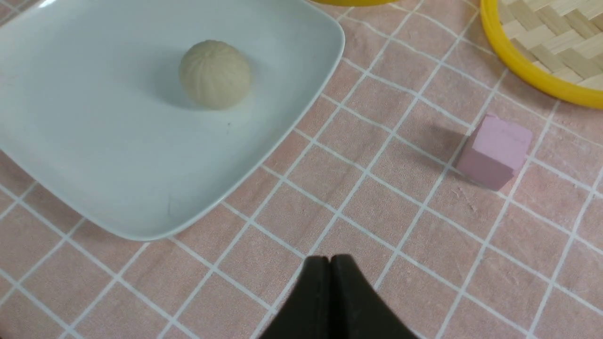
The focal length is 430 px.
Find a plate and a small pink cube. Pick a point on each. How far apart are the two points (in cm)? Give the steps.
Plate: at (139, 157), depth: about 32.1 cm
Small pink cube: at (492, 156), depth: about 29.0 cm
Gap in the image plane: about 25.1 cm
Depth gap = 32.1 - 29.0 = 3.1 cm
Straight-line distance = sqrt(gap in the image plane^2 + depth gap^2) = sqrt(25.1^2 + 3.1^2) = 25.3 cm
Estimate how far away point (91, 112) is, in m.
0.336
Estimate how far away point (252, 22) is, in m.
0.377
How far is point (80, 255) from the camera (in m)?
0.291
